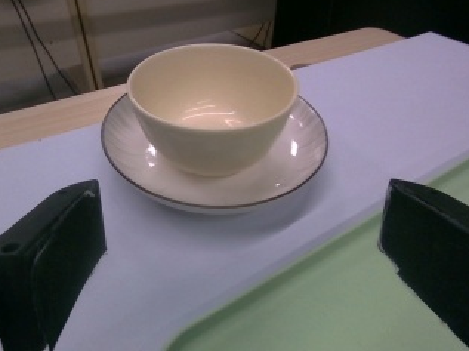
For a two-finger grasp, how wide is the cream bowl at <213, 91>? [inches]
3.8 in.
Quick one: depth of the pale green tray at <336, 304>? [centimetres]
18.1 cm.
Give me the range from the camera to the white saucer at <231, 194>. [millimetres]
238 mm.
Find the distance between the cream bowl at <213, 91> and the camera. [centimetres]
28.7 cm.
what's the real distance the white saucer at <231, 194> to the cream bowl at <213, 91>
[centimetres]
10.3 cm.
